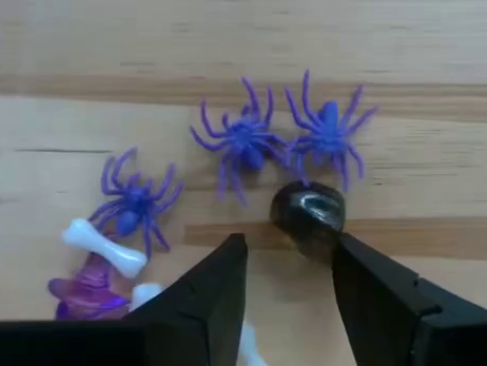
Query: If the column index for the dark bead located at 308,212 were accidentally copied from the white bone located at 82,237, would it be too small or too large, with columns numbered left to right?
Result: too small
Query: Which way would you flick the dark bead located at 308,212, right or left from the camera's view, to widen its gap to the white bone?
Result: right
